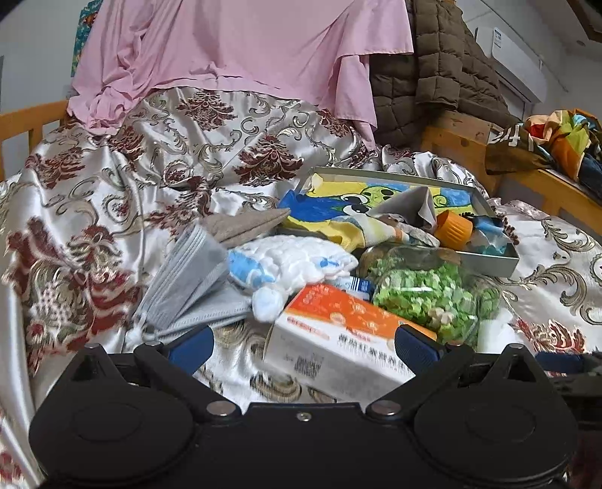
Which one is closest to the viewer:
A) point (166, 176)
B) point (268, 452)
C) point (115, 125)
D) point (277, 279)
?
point (268, 452)

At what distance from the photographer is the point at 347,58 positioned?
0.716 meters

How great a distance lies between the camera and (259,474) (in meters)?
0.040

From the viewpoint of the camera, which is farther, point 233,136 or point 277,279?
point 233,136

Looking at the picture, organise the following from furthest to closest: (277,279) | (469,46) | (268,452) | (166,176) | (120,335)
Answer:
1. (469,46)
2. (166,176)
3. (277,279)
4. (120,335)
5. (268,452)

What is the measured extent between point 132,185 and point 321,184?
352 millimetres

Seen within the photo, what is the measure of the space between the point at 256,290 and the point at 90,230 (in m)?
0.197

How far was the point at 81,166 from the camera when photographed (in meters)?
0.337

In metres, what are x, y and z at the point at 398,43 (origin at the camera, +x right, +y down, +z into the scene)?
(0.298, -0.685, 0.658)

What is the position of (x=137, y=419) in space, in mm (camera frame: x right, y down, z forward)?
(-38, 36, 48)

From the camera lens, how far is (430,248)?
0.306m

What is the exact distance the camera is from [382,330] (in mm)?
209

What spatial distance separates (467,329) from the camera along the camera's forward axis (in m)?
0.215

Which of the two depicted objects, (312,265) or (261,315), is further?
(312,265)

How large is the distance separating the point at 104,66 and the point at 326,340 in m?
1.166

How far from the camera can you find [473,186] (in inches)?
21.02

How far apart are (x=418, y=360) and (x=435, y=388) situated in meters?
0.043

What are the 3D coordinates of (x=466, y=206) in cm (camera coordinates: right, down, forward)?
(31.8, -10.4, 48.2)

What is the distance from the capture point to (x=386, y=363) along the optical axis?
0.583 ft

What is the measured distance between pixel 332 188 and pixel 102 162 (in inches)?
16.87

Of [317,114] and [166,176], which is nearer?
[166,176]

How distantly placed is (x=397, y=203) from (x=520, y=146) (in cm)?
44.0

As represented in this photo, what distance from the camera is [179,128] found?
545 millimetres
